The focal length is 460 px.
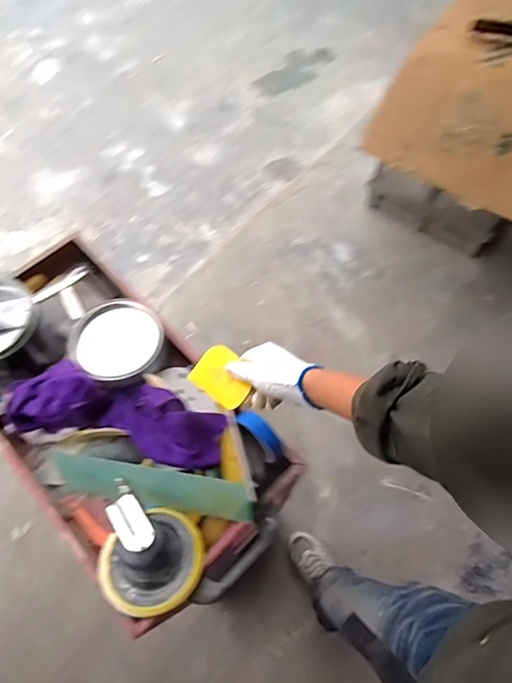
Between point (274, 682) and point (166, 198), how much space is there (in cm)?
172.5

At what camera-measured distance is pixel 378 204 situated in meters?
1.771

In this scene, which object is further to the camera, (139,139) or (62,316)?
(139,139)

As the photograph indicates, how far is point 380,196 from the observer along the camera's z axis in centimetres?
175.9

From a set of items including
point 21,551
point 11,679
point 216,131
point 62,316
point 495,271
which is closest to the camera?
point 62,316

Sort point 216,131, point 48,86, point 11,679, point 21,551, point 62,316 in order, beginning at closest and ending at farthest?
point 62,316 → point 11,679 → point 21,551 → point 216,131 → point 48,86

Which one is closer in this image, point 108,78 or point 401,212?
point 401,212

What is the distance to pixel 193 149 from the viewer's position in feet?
6.304

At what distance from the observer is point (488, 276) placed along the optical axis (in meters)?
1.759

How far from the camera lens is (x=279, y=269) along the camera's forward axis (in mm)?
1778

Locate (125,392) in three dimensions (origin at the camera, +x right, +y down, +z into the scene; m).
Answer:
(-0.220, 0.085, 0.780)

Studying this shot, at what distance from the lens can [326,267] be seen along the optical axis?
170.1 cm

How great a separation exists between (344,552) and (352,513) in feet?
0.358

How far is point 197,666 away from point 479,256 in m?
1.600

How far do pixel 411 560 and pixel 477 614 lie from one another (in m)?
0.888

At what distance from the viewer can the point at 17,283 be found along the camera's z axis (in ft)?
2.521

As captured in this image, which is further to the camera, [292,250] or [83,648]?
[292,250]

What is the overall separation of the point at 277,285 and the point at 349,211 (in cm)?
43.3

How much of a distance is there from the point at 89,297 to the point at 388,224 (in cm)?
128.2

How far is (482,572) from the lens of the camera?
1.283m

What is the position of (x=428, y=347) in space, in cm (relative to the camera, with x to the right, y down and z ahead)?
(62.0, 2.3, 165.9)

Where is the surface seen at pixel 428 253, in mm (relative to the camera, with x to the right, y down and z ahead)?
(674, -343, 1812)

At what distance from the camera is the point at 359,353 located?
62.60 inches
